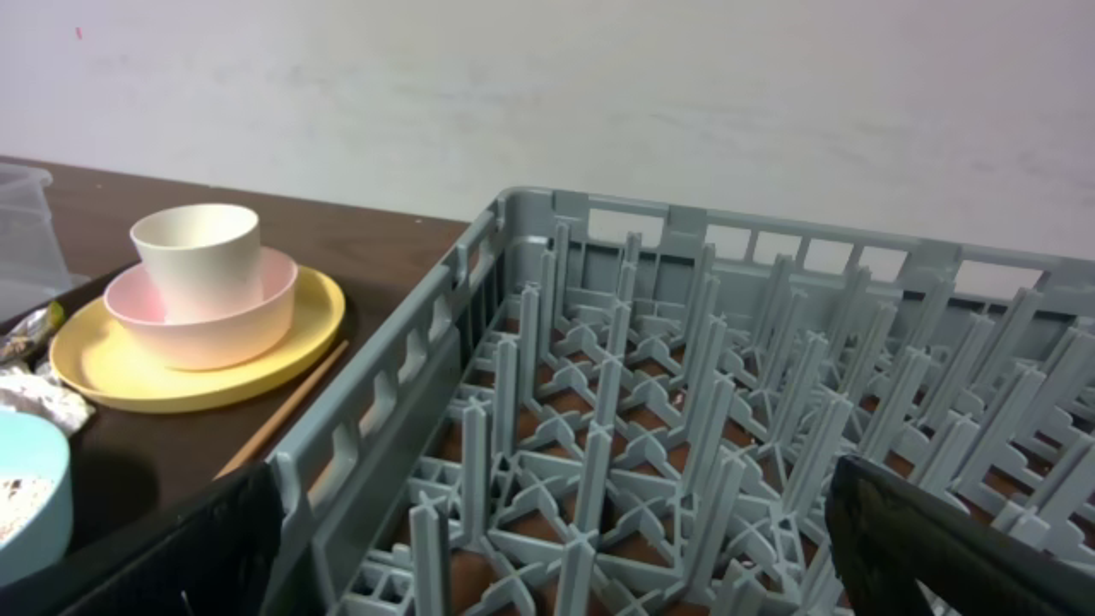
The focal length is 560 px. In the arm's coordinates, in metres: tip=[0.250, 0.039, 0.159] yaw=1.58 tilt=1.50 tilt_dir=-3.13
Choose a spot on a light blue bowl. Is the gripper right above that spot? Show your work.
Light blue bowl: at (31, 438)
Where the gripper would land: below the picture
Error right in the picture ≈ -0.243 m
Error up in the picture ≈ 0.133 m
Picture right, in the arm's axes = (cos(yaw), sin(yaw)) = (cos(1.58), sin(1.58)) = (-0.009, 1.000)
Picture up, in the arm's axes = (-sin(yaw), cos(yaw)) = (-1.000, -0.009)
Move = error right * picture right + error up * picture up = -0.243 * (-0.009, 1.000) + 0.133 * (-1.000, -0.009) = (-0.131, -0.244) m
New position = tip + move = (0.250, 0.039) + (-0.131, -0.244) = (0.119, -0.205) m
Length of the move = sqrt((-0.131)^2 + (-0.244)^2) = 0.277 m
Lined up (within 0.02 m)? 0.277 >= 0.02, so no
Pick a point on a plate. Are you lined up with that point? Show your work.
Plate: at (105, 367)
Where the gripper would land: below the picture
Error right in the picture ≈ -0.287 m
Error up in the picture ≈ 0.232 m
Picture right, in the arm's axes = (cos(yaw), sin(yaw)) = (cos(1.58), sin(1.58)) = (-0.009, 1.000)
Picture up, in the arm's axes = (-sin(yaw), cos(yaw)) = (-1.000, -0.009)
Move = error right * picture right + error up * picture up = -0.287 * (-0.009, 1.000) + 0.232 * (-1.000, -0.009) = (-0.229, -0.289) m
New position = tip + move = (0.250, 0.039) + (-0.229, -0.289) = (0.021, -0.250) m
Length of the move = sqrt((-0.229)^2 + (-0.289)^2) = 0.369 m
Lined up (within 0.02 m)? 0.369 >= 0.02, so no
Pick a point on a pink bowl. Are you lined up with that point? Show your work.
Pink bowl: at (214, 343)
Where the gripper would land: below the picture
Error right in the picture ≈ -0.210 m
Error up in the picture ≈ 0.234 m
Picture right, in the arm's axes = (cos(yaw), sin(yaw)) = (cos(1.58), sin(1.58)) = (-0.009, 1.000)
Picture up, in the arm's axes = (-sin(yaw), cos(yaw)) = (-1.000, -0.009)
Move = error right * picture right + error up * picture up = -0.210 * (-0.009, 1.000) + 0.234 * (-1.000, -0.009) = (-0.232, -0.212) m
New position = tip + move = (0.250, 0.039) + (-0.232, -0.212) = (0.018, -0.173) m
Length of the move = sqrt((-0.232)^2 + (-0.212)^2) = 0.314 m
Lined up (within 0.02 m)? 0.314 >= 0.02, so no
